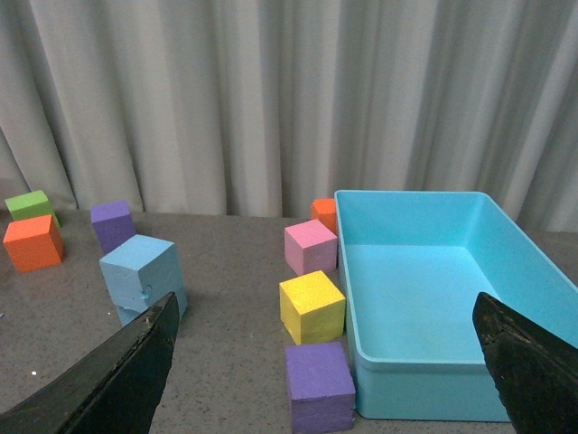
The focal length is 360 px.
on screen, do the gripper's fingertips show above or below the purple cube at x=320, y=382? In the picture, the gripper's fingertips are above the purple cube at x=320, y=382.
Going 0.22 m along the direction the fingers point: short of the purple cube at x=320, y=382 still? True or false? false
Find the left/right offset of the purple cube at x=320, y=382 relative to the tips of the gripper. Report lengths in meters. It's 0.019 m right.
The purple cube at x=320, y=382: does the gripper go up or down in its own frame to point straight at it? It's down in the gripper's frame.
